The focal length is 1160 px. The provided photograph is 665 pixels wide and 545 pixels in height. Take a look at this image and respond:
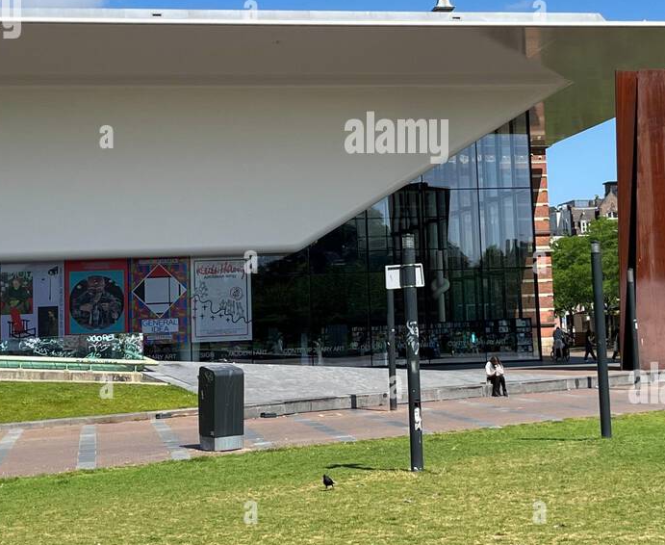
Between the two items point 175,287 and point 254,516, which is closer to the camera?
point 254,516

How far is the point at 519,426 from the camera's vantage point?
19.7m

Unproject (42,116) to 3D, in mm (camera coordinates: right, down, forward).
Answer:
(-9643, -5227, 39054)

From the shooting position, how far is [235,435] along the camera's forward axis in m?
18.8

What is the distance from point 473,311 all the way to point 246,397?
51.2 feet

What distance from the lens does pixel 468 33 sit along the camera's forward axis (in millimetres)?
33705

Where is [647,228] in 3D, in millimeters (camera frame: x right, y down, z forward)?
(9751, -1342, 35582)

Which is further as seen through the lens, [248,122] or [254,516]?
[248,122]

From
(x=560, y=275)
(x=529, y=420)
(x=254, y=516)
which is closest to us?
(x=254, y=516)

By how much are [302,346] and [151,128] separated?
9.67 metres

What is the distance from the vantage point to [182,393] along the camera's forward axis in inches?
1205

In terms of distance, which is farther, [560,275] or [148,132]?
[560,275]

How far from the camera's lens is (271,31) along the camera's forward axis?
32935 millimetres

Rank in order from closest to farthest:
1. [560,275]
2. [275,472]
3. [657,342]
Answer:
[275,472] → [657,342] → [560,275]

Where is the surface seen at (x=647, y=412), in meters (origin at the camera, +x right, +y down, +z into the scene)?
(5.77, 2.57, 21.29)

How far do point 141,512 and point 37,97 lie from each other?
29.7 metres

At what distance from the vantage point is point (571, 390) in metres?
30.6

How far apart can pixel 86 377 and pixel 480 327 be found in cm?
1720

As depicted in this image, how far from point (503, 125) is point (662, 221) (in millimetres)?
9881

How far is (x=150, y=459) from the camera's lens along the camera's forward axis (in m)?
17.9

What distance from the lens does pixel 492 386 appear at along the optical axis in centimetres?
2964

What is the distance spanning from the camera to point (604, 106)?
44.8 meters

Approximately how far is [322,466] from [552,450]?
2.99m
